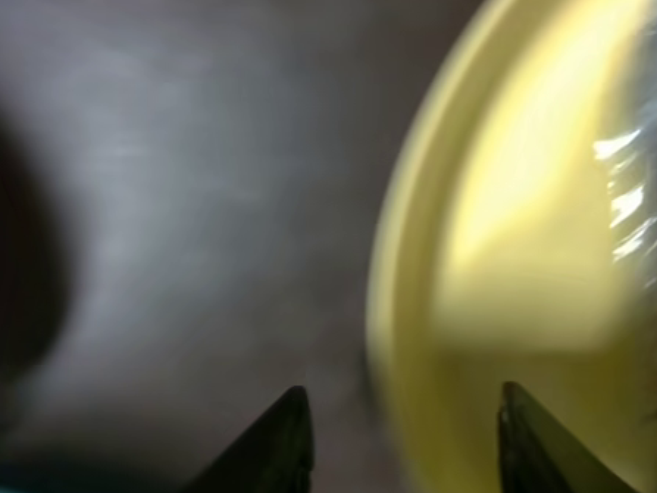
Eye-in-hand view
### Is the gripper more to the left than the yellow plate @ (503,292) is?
Yes

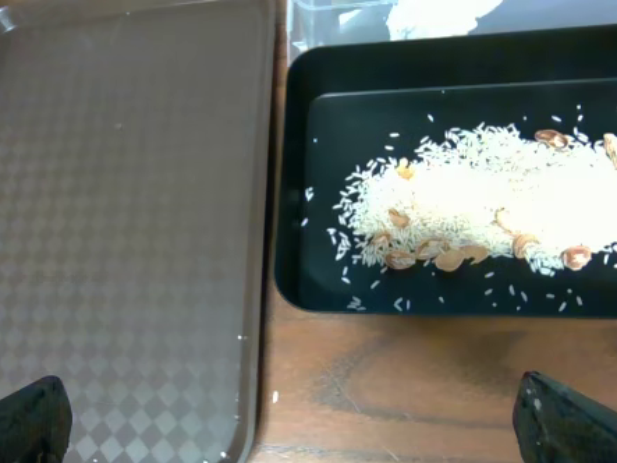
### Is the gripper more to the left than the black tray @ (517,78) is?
Yes

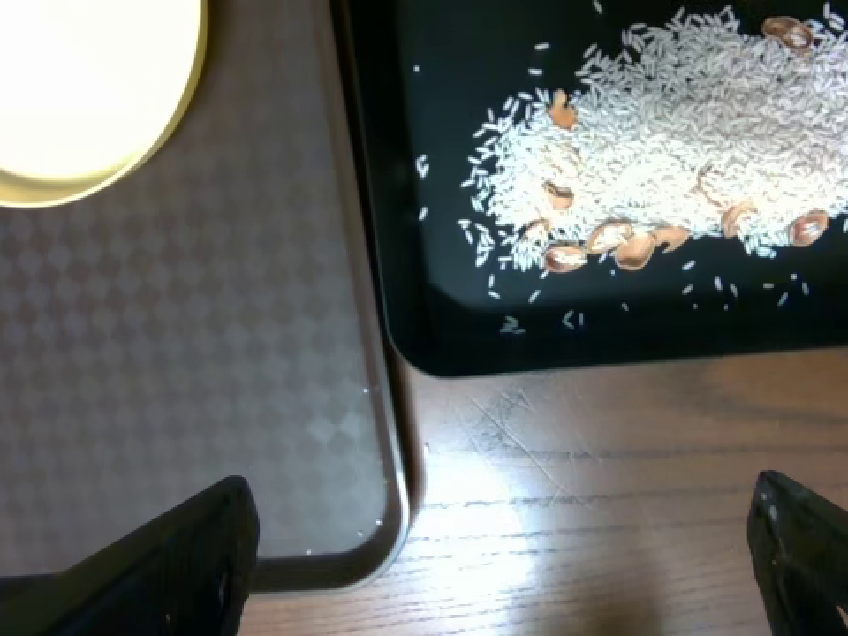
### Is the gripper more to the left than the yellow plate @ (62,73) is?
No

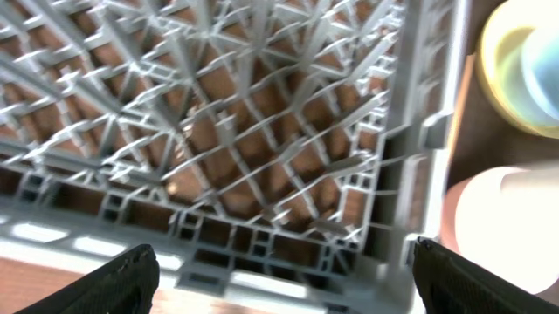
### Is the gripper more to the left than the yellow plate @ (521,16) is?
Yes

